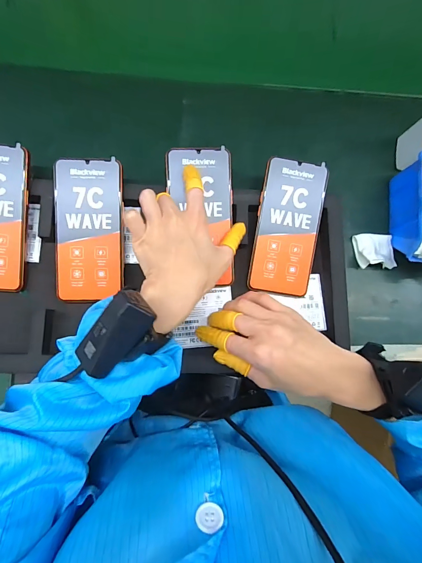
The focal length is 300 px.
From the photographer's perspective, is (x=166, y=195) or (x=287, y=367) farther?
(x=166, y=195)

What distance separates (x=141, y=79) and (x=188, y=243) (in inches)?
13.77

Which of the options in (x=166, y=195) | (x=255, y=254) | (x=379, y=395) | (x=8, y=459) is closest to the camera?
(x=8, y=459)

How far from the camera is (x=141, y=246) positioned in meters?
0.297

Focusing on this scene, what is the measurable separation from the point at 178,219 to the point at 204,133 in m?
0.183

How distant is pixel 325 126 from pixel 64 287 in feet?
1.317

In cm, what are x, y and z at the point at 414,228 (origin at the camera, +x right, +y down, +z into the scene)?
(24.5, -6.4, 36.2)

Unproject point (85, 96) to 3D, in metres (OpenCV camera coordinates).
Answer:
(-0.185, -0.272, 0.441)

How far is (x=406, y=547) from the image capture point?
7.71 inches

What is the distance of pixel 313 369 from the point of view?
0.270 meters

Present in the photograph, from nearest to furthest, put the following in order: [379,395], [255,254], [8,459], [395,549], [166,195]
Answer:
1. [395,549]
2. [8,459]
3. [379,395]
4. [166,195]
5. [255,254]

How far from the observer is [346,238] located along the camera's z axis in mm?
407

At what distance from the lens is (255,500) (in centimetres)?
22.3

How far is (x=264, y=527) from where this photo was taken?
0.674ft

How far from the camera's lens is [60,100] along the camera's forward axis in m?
0.431

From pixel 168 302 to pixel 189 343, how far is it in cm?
9.9

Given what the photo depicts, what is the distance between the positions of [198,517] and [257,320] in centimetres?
16.1

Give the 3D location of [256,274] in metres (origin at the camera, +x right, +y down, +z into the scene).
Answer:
(0.056, -0.008, 0.367)

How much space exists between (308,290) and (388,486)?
0.695ft

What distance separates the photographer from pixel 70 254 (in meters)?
0.345

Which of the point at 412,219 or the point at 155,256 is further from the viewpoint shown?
the point at 412,219

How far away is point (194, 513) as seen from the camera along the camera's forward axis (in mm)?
213

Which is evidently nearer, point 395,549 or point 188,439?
point 395,549
